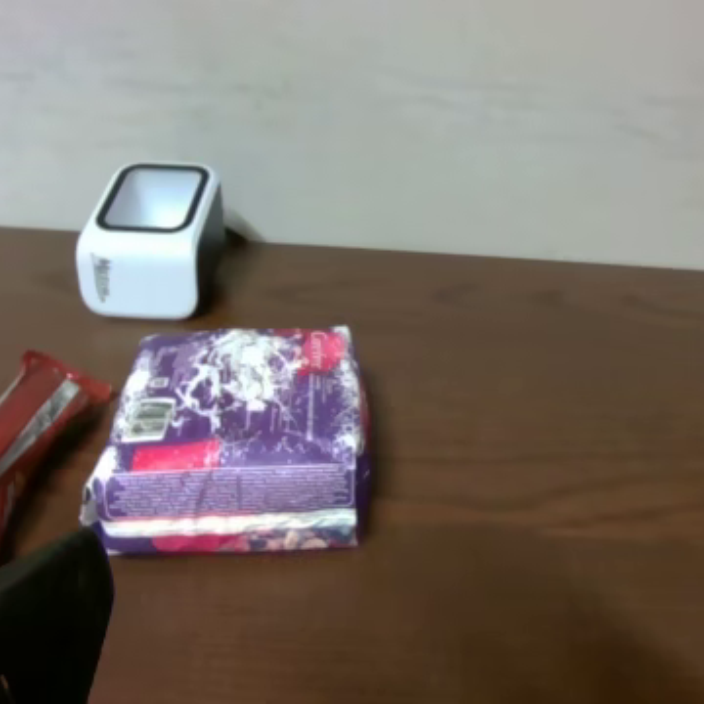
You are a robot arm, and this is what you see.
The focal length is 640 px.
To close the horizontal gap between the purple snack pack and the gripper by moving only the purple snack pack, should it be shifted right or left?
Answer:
Right
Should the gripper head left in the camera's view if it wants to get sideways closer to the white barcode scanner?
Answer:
Yes
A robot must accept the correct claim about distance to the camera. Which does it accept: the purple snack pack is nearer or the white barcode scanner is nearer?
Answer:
The purple snack pack is nearer
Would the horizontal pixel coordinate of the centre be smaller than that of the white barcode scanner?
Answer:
No
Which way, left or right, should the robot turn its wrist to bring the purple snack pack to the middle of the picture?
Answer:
Left
